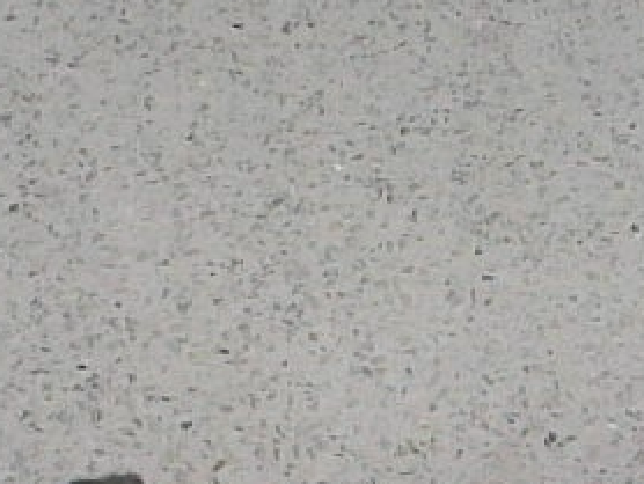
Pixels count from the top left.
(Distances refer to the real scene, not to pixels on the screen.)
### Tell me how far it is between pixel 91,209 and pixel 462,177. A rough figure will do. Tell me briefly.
Approximately 10cm.

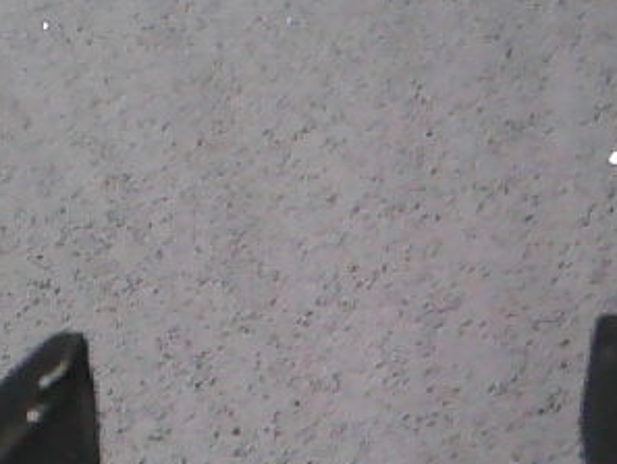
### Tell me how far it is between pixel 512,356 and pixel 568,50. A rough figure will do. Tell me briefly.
Approximately 17cm.

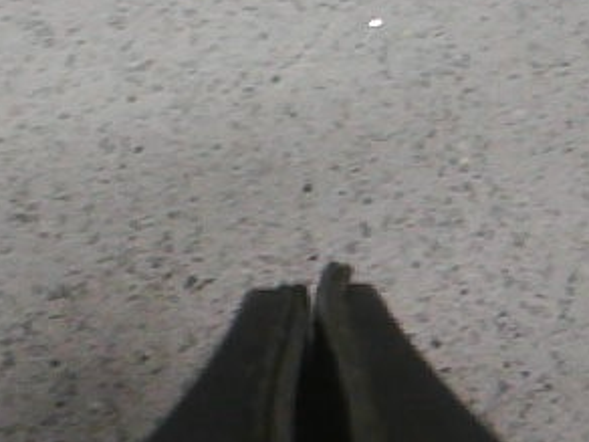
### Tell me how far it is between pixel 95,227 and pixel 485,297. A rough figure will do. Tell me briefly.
Approximately 11cm.

